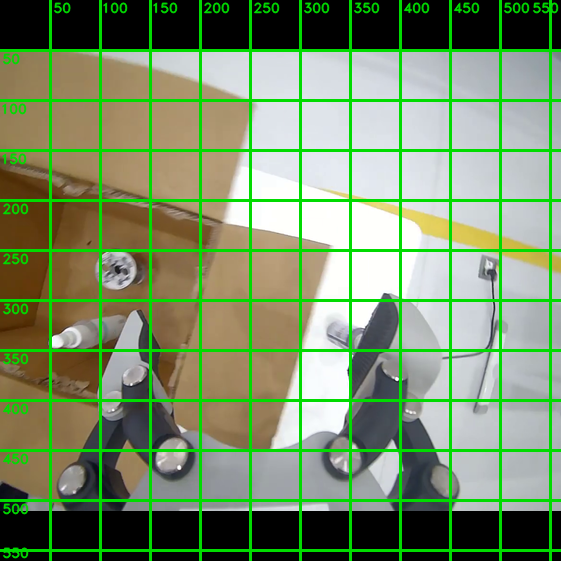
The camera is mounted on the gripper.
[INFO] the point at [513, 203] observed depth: 47.4 inches
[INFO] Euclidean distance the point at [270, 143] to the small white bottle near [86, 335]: 40.1 inches
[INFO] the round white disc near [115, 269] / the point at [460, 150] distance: 62.3 inches
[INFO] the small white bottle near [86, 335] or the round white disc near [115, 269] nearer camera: the small white bottle
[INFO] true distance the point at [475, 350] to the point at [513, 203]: 32.2 inches
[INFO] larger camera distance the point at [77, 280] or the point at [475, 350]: the point at [475, 350]
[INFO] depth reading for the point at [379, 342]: 3.3 inches
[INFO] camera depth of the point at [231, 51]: 40.4 inches
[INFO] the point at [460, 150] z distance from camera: 46.1 inches
